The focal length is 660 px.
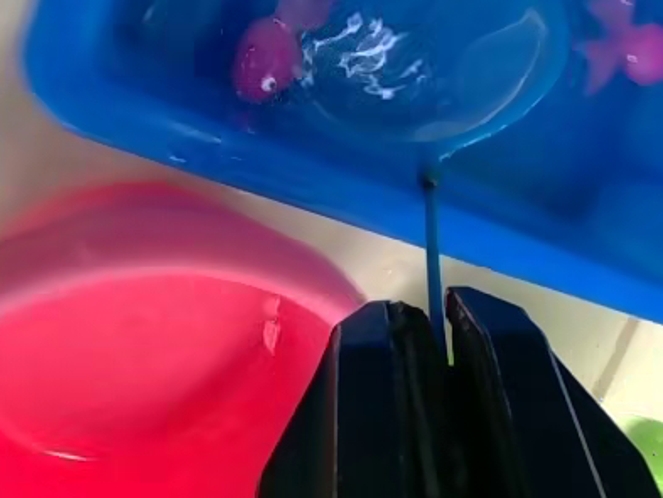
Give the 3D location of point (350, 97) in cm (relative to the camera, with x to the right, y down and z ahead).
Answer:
(0.5, -3.9, 17.0)

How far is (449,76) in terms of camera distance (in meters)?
0.176

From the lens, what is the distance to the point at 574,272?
6.36 inches

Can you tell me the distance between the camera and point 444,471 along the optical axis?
0.063 metres

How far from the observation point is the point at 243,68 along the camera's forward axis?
15.7 cm

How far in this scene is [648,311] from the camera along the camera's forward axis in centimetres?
17.9

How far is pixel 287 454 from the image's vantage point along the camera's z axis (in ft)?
0.210

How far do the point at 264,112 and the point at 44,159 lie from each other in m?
0.065

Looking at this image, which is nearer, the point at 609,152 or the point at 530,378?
the point at 530,378

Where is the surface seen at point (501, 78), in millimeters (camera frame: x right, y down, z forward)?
(47, -47, 181)

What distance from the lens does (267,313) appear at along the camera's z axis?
200mm

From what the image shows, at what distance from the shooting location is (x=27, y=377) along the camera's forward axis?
0.186 m

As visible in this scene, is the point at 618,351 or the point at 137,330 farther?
the point at 618,351

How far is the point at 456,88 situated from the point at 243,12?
0.058m

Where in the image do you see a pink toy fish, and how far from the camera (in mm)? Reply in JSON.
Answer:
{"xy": [269, 32], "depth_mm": 158}

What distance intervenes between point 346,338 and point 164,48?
0.360 feet

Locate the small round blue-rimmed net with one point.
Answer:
(425,58)

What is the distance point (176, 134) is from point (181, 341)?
0.310 feet

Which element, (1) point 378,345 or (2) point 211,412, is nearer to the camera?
(1) point 378,345
